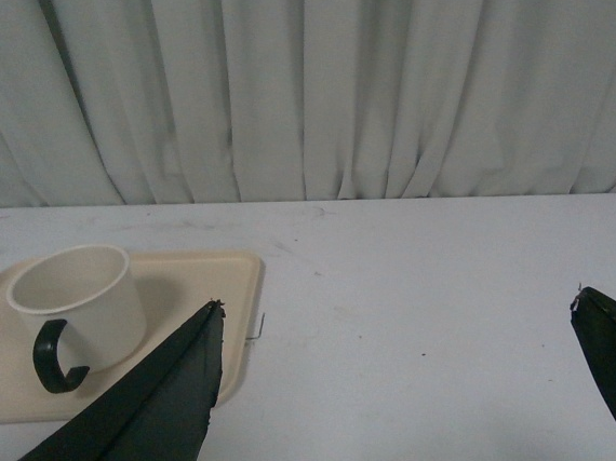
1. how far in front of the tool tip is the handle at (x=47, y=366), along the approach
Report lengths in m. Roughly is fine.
approx. 0.14m
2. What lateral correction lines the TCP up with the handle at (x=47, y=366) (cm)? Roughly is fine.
23cm left
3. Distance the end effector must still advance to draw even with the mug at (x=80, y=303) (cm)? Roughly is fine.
approx. 18cm
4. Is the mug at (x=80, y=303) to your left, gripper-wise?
yes
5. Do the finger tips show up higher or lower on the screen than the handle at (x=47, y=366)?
higher
